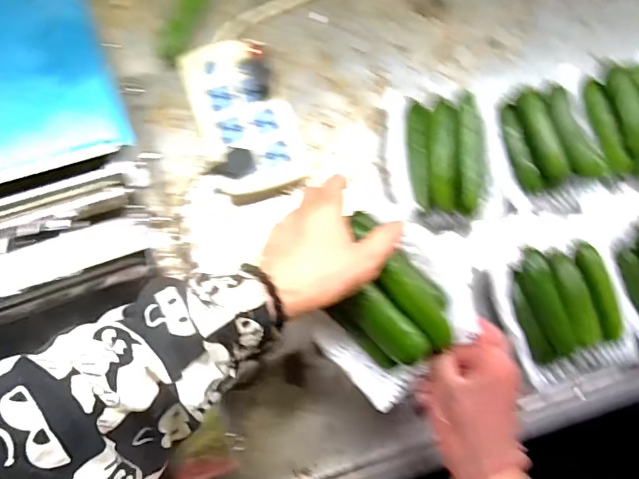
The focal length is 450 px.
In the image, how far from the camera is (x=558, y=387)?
19.74 inches

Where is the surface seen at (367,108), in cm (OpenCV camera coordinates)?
(5.9, -16.1, 55.3)

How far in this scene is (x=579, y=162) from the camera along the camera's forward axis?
0.511m

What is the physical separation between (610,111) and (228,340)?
0.533m

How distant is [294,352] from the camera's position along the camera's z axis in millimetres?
486

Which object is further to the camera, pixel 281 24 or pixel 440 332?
pixel 281 24

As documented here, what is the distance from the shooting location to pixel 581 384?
508 mm

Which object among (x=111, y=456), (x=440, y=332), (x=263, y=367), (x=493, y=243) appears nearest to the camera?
(x=111, y=456)

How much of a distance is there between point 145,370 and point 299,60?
1.432ft

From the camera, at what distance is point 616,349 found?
1.632ft

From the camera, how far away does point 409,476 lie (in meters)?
0.457

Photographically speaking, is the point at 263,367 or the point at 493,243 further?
the point at 493,243

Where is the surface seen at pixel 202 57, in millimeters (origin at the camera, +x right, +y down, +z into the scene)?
(-133, -206, 510)

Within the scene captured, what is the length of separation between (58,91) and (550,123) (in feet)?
1.632

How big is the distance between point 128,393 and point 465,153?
0.413 meters

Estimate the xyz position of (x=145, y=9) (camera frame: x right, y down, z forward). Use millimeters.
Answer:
(-210, -277, 544)

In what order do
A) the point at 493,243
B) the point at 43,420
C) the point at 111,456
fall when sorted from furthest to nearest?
the point at 493,243 → the point at 111,456 → the point at 43,420

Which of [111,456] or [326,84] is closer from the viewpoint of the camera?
[111,456]

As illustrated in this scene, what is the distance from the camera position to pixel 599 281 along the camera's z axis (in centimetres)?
49.6

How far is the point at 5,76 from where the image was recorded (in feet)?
1.117

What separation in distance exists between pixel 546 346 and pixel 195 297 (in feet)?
1.245

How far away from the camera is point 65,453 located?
0.769 ft

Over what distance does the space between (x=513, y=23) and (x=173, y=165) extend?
0.490 metres
